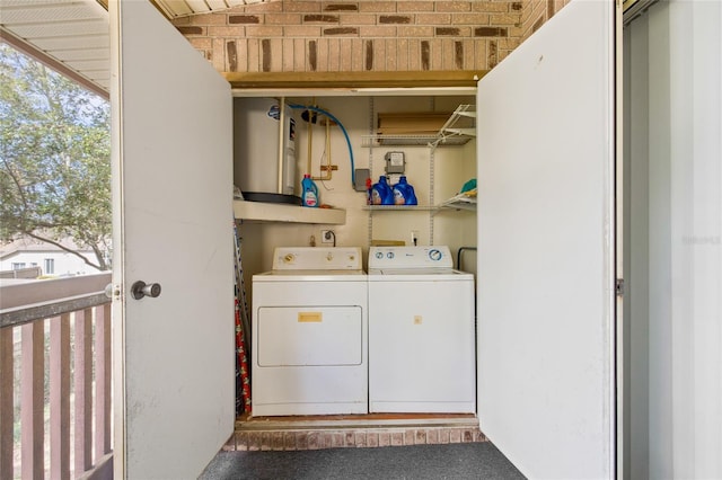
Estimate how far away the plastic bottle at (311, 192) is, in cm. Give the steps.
Opposite edges: (309, 174), (309, 207)
Physical span ≈ 25.9 cm
Apparent span = 207 − 174 = 33 px
Focal length ≈ 270 px
Distance from the camera = focal length × physical span / apparent span = 270 × 25.9 / 33 = 211.9 cm
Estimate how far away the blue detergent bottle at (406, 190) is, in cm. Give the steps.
Opposite edges: (404, 175), (404, 205)
Physical span ≈ 24.2 cm
Apparent span = 205 − 175 = 30 px
Distance from the camera = focal length × physical span / apparent span = 270 × 24.2 / 30 = 217.8 cm
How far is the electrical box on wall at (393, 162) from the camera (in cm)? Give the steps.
Opposite edges: (395, 151), (395, 174)
Physical span ≈ 19.5 cm
Apparent span = 174 − 151 = 23 px
Distance from the camera = focal length × physical span / apparent span = 270 × 19.5 / 23 = 228.9 cm
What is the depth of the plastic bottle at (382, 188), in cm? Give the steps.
Opposite edges: (382, 175), (382, 205)
Physical span ≈ 24.2 cm
Apparent span = 205 − 175 = 30 px
Distance from the camera = focal length × physical span / apparent span = 270 × 24.2 / 30 = 217.8 cm
